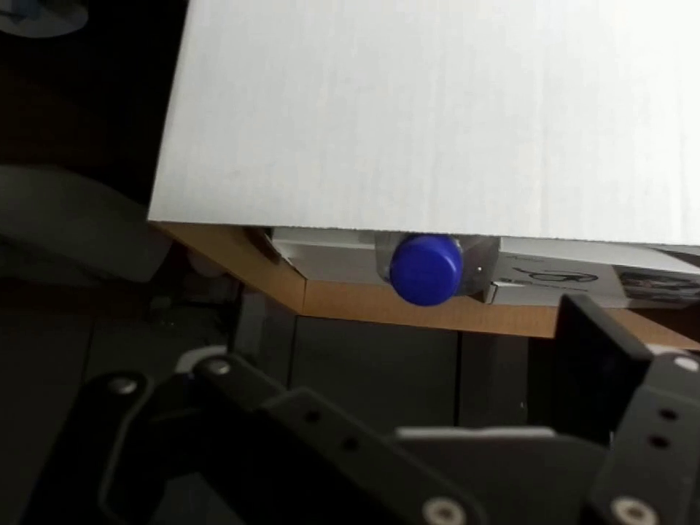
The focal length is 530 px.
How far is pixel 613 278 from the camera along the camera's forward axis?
400 mm

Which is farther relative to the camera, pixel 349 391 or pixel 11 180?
pixel 349 391

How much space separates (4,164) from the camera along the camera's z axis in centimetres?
180.4

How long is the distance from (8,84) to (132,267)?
1.271 metres

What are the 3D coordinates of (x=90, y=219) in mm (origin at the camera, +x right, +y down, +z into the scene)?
(-1170, -192, 2335)

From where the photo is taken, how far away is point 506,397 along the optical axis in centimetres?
358.3

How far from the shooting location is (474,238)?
0.253 m

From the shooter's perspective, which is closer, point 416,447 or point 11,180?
point 416,447

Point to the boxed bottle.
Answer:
(480, 260)

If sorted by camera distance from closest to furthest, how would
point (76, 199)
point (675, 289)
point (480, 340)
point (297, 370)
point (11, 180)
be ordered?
1. point (675, 289)
2. point (11, 180)
3. point (76, 199)
4. point (480, 340)
5. point (297, 370)

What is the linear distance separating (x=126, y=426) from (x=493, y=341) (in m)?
3.769

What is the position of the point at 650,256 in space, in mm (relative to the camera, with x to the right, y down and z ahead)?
(199, -4, 371)

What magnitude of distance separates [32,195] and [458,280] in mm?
2226

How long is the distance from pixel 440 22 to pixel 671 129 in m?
0.110

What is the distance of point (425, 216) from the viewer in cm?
23.4

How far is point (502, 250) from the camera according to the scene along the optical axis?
389mm

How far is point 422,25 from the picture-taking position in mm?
258

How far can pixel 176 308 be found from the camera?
155.27 inches
